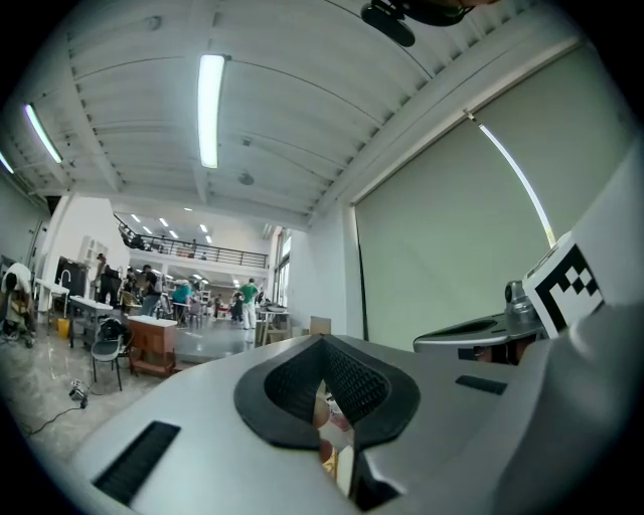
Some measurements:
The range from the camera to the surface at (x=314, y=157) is 1.67m.
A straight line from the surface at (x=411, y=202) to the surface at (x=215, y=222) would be 5.09m long.
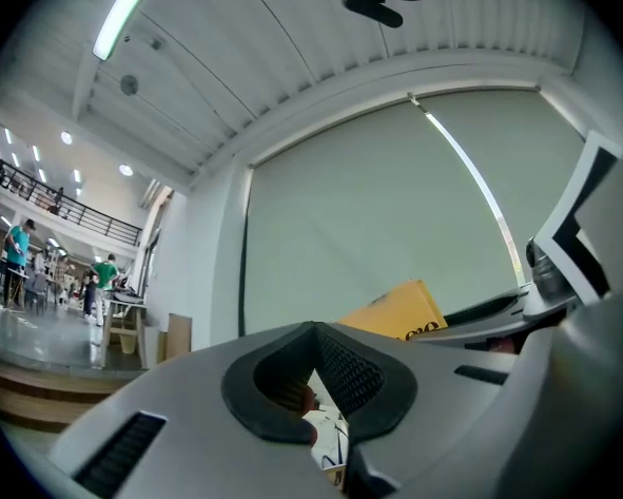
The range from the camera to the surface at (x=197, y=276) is 1.15m.
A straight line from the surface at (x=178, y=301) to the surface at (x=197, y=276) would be 0.47m long.
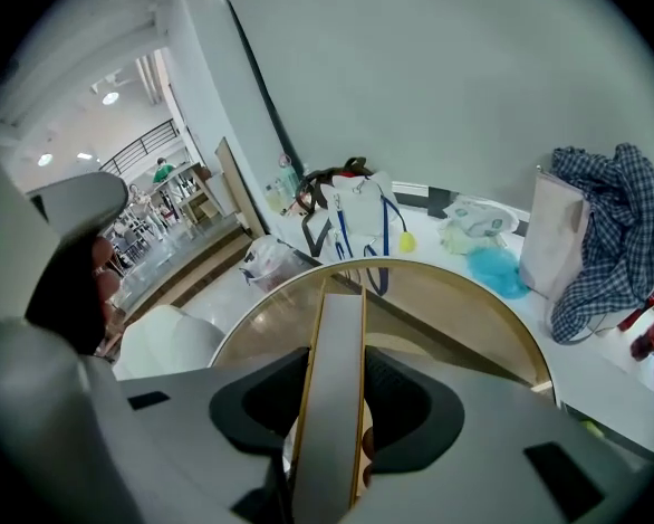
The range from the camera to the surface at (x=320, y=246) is 0.68m.
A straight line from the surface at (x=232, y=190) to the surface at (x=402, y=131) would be 1.73m long.
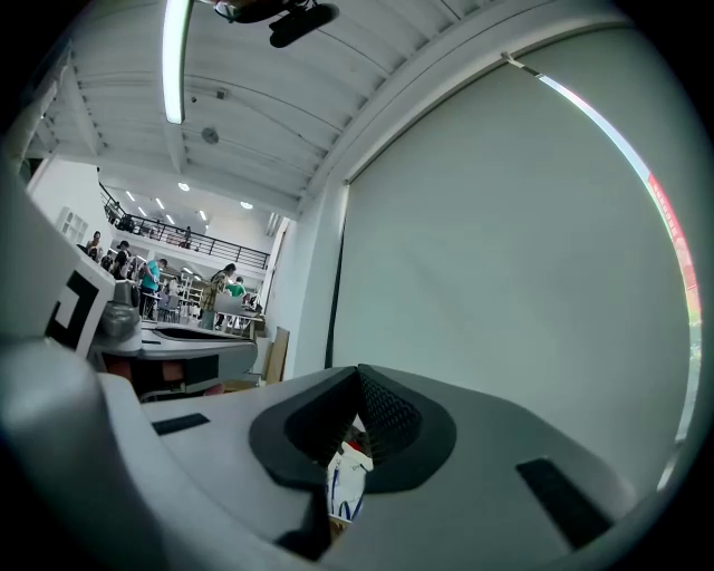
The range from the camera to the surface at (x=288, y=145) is 1.47m.
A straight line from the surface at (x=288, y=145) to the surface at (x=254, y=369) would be 2.74m long.
